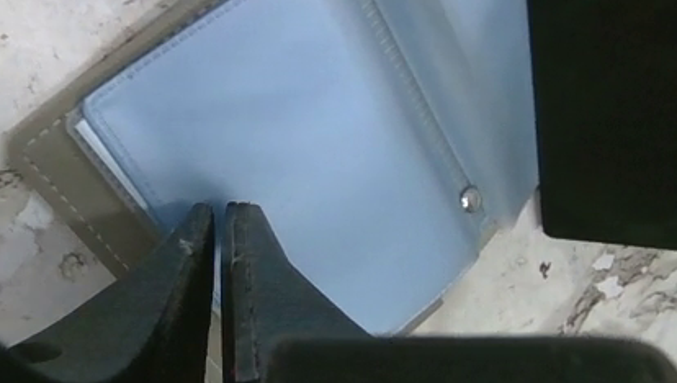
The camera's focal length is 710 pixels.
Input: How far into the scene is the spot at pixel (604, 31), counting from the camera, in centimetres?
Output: 16.9
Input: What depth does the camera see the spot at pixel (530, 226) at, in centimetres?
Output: 21.4
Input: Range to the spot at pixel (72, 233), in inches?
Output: 5.7
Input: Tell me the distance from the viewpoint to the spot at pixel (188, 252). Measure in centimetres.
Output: 11.0
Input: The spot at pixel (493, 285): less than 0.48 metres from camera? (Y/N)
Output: Y
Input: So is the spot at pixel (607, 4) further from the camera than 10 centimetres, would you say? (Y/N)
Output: Y
